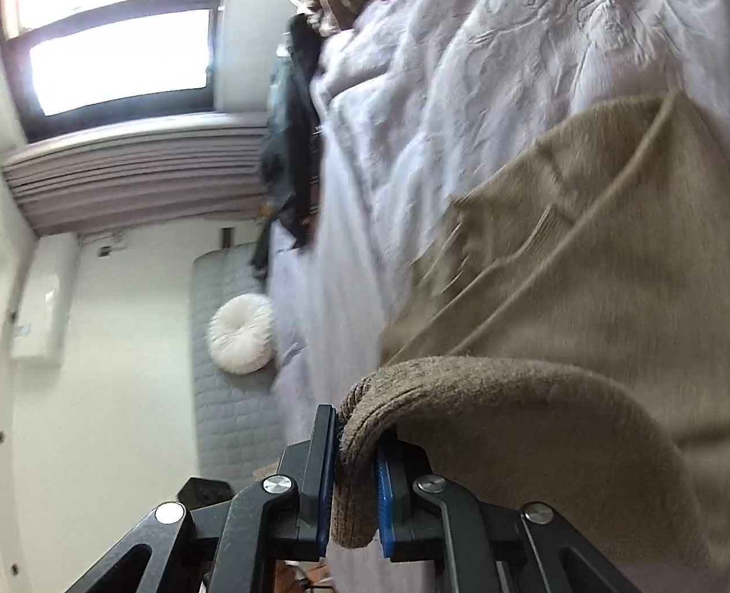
What is the depth value of the spot at column 432, row 100 in m?
About 0.306 m
Need the closer of the spot at column 300, row 506 and the spot at column 210, row 360 to the camera.
The spot at column 300, row 506
What distance is the spot at column 474, row 87 from the camera at in m?
About 0.252 m
What is the distance between the camera and the spot at column 207, row 299 in m?
About 1.767 m
Find the depth of the spot at column 599, row 166. (Unit: m)
About 0.165 m
